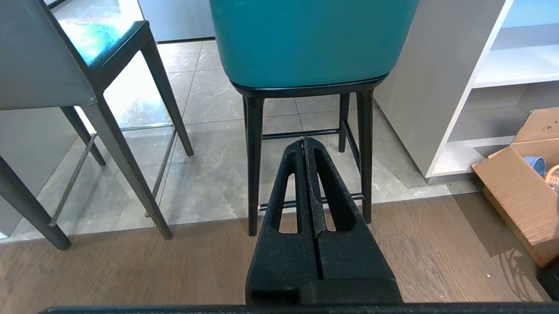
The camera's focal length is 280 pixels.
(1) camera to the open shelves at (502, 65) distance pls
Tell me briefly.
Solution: It's 77.4 centimetres away.
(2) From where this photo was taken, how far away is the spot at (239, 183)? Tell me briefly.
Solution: 110.7 centimetres from the camera.
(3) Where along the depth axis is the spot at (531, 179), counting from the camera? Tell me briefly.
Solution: That's 78.8 centimetres.
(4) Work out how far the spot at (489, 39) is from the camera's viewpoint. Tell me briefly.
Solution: Maybe 63.4 centimetres.
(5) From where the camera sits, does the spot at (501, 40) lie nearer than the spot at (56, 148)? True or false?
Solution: true
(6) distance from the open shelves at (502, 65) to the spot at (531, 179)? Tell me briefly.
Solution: The distance is about 33.4 centimetres.
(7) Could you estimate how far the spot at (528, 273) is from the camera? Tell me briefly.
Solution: Estimated at 81.0 centimetres.
